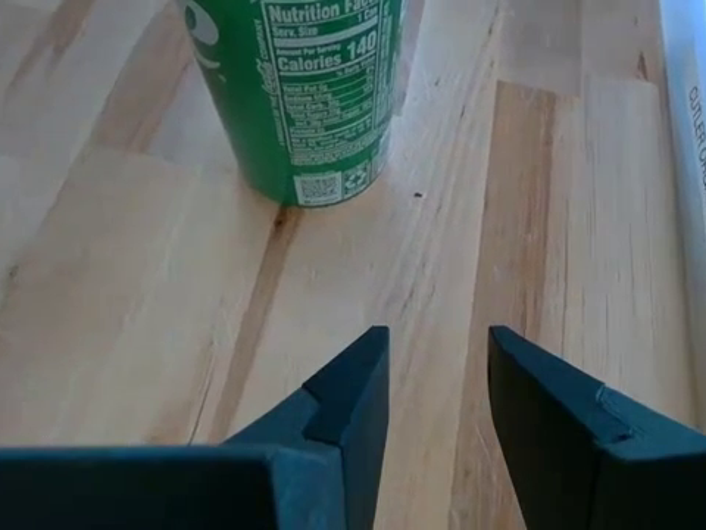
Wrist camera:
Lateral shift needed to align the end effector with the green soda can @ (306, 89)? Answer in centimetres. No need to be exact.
Left: 4 centimetres.

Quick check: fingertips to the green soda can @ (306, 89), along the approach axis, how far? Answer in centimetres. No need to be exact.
4 centimetres.

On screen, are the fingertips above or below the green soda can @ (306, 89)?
Below.

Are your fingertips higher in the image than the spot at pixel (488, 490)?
Yes.

